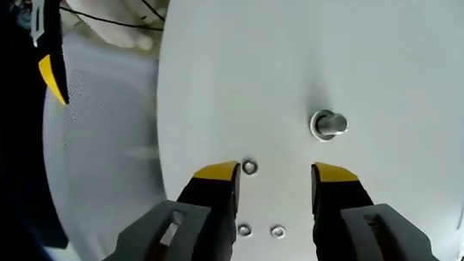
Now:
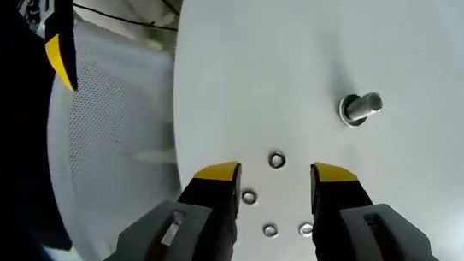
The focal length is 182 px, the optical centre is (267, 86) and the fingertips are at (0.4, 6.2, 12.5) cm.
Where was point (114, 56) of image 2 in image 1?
[100, 63]
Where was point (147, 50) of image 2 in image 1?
[131, 56]
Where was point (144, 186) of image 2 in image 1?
[133, 183]
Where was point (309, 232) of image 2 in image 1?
[281, 234]
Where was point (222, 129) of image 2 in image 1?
[202, 134]
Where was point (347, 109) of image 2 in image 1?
[318, 124]
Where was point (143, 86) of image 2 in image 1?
[129, 89]
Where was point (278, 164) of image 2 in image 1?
[251, 171]
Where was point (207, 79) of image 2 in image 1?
[187, 86]
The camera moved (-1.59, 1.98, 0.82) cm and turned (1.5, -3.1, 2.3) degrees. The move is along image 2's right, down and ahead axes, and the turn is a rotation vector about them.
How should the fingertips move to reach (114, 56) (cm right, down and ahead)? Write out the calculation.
Same point in image 1: (100, 63)
Lens distortion: too large to triangulate
Estimated depth ≈ 16.3 cm
Right of the camera ≈ -19.1 cm
Down from the camera ≈ -3.8 cm
From the fingertips = (right, down, depth) - fingertips = (-19.1, -3.8, 16.3) - (0.4, 6.2, 12.5) = (-19.5, -10.0, 3.8) cm
Would the fingertips close on that exact spot? no
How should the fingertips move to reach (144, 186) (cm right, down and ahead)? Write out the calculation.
Same point in image 1: (133, 183)
Lens distortion: too large to triangulate
Estimated depth ≈ 17.8 cm
Right of the camera ≈ -16.9 cm
Down from the camera ≈ 13.8 cm
From the fingertips = (right, down, depth) - fingertips = (-16.9, 13.8, 17.8) - (0.4, 6.2, 12.5) = (-17.3, 7.6, 5.3) cm
Would the fingertips close on that exact spot? no
